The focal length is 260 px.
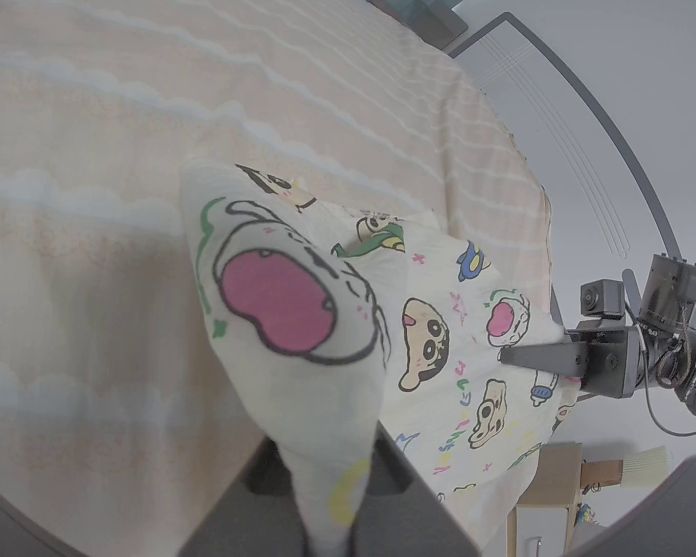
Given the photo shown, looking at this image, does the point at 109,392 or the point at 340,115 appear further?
the point at 340,115

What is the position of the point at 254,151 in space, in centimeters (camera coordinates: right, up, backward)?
(-5.7, 7.7, -14.5)

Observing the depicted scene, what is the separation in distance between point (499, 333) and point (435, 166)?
26.4 cm

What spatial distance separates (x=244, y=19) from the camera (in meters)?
0.18

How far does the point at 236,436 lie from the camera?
95 mm

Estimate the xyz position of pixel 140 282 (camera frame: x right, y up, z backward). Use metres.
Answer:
(-0.082, -0.003, -0.087)

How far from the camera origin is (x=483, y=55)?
86.4 cm

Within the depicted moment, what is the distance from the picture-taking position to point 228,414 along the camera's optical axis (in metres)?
0.10

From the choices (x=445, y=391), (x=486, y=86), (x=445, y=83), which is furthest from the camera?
(x=486, y=86)

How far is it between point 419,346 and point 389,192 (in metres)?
0.15

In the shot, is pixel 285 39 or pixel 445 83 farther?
pixel 445 83

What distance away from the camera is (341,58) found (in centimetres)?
28.9

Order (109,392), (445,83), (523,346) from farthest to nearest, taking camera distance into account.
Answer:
(445,83) > (523,346) > (109,392)

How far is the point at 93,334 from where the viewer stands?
71mm

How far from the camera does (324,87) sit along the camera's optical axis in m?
0.23

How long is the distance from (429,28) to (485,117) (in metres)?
0.91

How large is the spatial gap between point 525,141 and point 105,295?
1144mm

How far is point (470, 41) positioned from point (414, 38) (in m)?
0.58

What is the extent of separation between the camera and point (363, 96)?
0.28 meters

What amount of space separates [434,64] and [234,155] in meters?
0.76

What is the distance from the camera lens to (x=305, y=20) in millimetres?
270

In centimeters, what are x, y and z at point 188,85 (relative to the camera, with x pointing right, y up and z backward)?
(-9.9, 12.0, -12.3)
